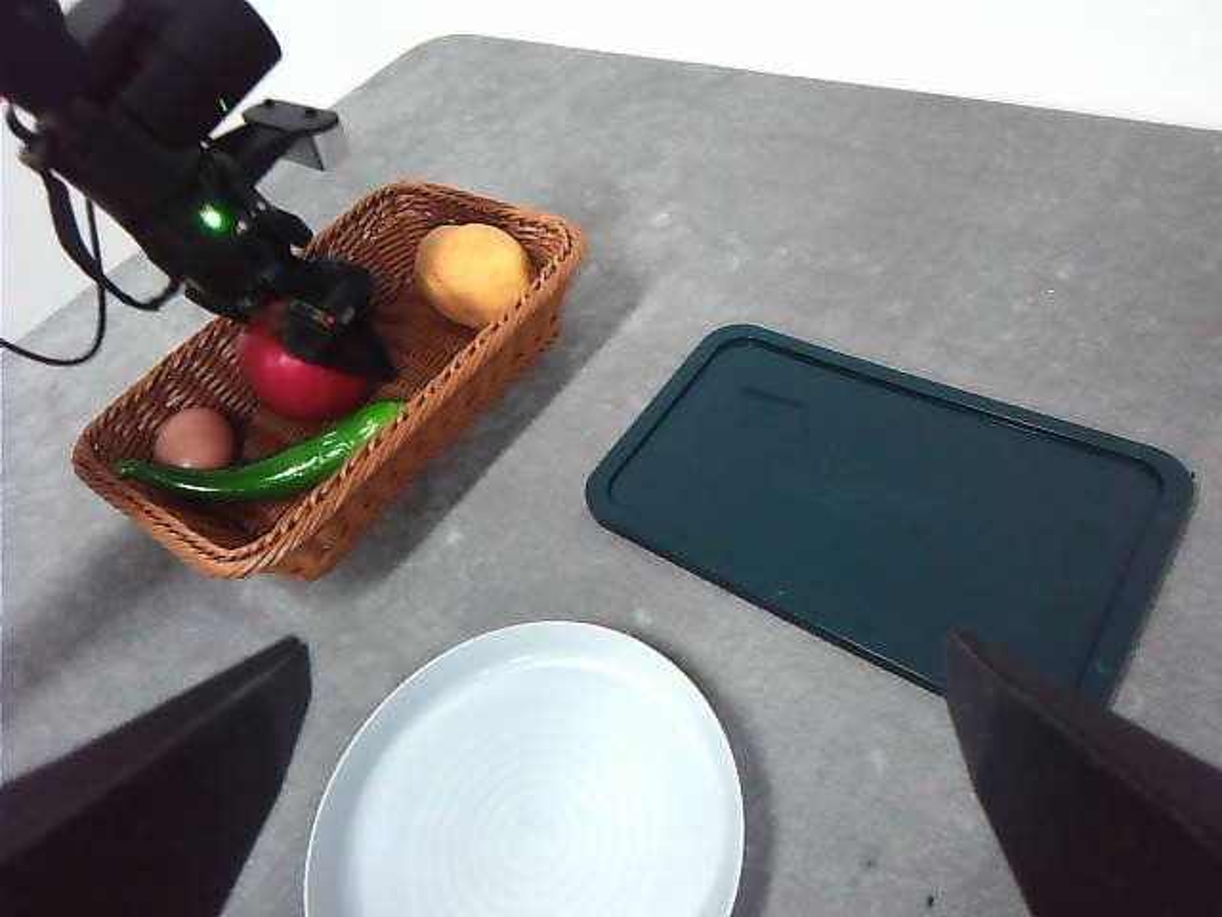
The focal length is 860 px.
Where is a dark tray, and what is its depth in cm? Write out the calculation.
Position in the image: (892, 511)
Endpoints: (621, 440), (1149, 601)
Size in pixels = √((1149 - 621)² + (601 - 440)²) = 552 px
Physical size ≈ 26.6 cm
Distance from the camera = focal length × physical size / size in pixels = 860 × 26.6 / 552 = 41.4 cm
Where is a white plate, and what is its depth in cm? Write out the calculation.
Position in the image: (545, 772)
Endpoints: (337, 769), (734, 769)
Size in pixels = 734 - 337 = 397 px
Physical size ≈ 17.8 cm
Distance from the camera = focal length × physical size / size in pixels = 860 × 17.8 / 397 = 38.6 cm
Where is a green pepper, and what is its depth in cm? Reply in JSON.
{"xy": [308, 463], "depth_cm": 48.8}
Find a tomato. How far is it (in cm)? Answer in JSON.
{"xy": [291, 386], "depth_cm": 50.7}
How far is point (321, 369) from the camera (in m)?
0.50
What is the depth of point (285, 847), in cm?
39.0
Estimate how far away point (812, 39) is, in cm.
68.8
